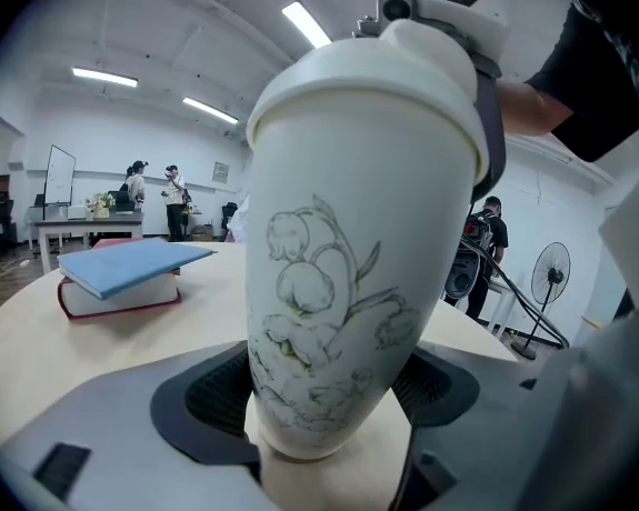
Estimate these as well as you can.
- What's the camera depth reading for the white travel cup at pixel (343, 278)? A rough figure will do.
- 5 cm
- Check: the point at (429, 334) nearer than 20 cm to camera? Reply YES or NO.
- NO
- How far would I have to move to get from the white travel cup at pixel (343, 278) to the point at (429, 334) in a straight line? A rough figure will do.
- 29 cm
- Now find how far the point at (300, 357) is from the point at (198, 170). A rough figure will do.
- 545 cm
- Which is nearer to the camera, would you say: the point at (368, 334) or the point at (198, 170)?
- the point at (368, 334)
